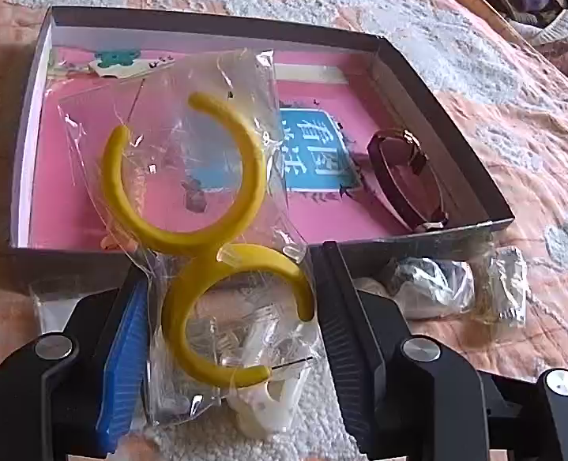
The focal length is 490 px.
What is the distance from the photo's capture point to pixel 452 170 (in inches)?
14.22

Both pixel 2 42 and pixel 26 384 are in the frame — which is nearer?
pixel 26 384

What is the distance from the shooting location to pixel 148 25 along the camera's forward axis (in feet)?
1.155

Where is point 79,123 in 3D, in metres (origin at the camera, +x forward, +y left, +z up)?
(0.293, 0.134, 0.067)

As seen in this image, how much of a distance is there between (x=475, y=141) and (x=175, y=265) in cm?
38.5

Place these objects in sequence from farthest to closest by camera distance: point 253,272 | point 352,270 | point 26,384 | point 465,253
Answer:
point 465,253, point 352,270, point 253,272, point 26,384

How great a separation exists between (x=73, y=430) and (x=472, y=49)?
0.630m

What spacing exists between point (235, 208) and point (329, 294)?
0.028 m

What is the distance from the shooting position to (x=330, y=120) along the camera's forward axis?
373 mm

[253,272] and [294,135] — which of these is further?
[294,135]

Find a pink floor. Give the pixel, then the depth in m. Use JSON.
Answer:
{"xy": [334, 213], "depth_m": 0.315}

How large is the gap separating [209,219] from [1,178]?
211 millimetres

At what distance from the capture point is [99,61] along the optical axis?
1.124 ft

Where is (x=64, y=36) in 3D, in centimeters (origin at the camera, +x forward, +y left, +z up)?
(33.2, 17.2, 14.8)

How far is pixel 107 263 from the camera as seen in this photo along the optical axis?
0.209 meters

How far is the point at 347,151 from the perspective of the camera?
14.08 inches

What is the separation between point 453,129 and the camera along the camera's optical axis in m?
0.361

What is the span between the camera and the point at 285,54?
408 mm
